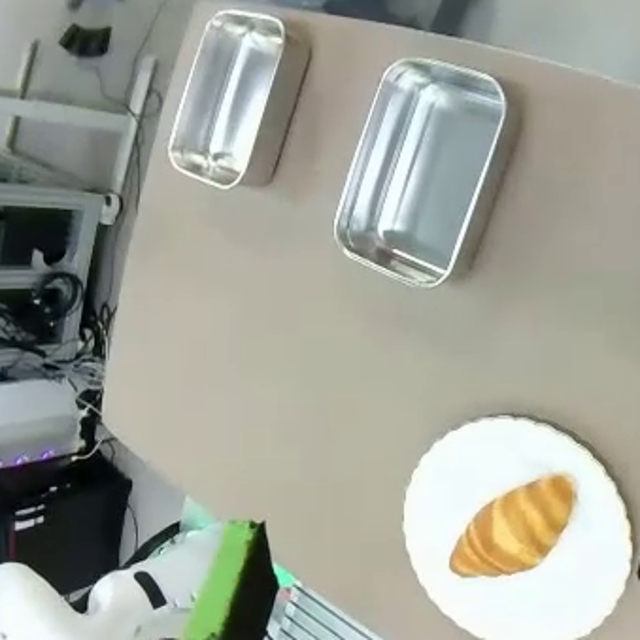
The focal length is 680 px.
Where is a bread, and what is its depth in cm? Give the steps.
Position in the image: (516, 529)
Endpoints: (489, 503), (544, 558)
Apparent size = √((544 − 489)² + (558 − 503)²) = 78 px
Actual size ≈ 6.8 cm
Depth = focal length × actual size / apparent size = 680 × 6.8 / 78 = 59.3 cm
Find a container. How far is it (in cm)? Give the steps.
Position in the image: (427, 168)
Endpoints: (392, 276), (459, 66)
Apparent size = √((459 − 392)² + (276 − 66)²) = 220 px
Actual size ≈ 19.3 cm
Depth = focal length × actual size / apparent size = 680 × 19.3 / 220 = 59.7 cm
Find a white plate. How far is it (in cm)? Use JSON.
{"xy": [548, 605], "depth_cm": 58.5}
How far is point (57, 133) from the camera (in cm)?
240.6
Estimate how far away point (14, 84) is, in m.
2.599
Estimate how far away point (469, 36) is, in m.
1.560
